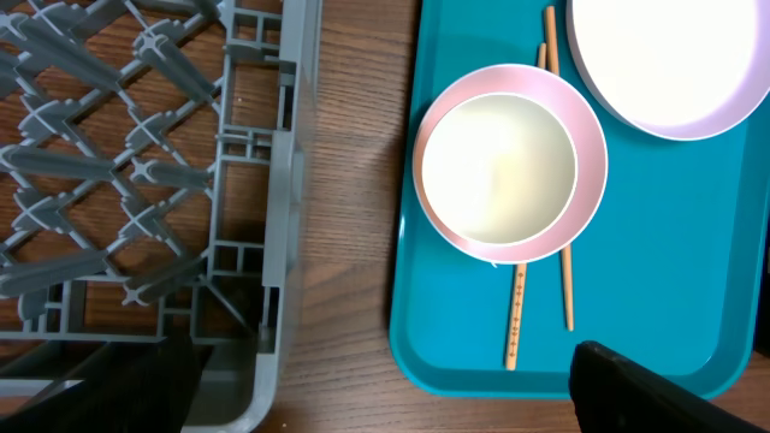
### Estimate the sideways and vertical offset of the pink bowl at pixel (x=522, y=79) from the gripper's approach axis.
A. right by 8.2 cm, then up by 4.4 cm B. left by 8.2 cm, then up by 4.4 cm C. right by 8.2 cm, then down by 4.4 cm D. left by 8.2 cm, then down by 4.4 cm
A.

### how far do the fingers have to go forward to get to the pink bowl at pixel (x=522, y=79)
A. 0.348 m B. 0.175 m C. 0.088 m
B.

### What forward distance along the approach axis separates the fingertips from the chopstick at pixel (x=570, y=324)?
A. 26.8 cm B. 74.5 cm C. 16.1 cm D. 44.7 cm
C.

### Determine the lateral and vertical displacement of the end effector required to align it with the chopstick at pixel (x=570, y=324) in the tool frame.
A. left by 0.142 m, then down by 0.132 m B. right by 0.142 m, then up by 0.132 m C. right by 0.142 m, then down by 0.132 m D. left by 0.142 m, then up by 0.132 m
C.

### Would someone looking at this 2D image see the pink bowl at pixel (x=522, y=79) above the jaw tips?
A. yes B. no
A.

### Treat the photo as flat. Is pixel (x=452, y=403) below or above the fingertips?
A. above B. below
B.

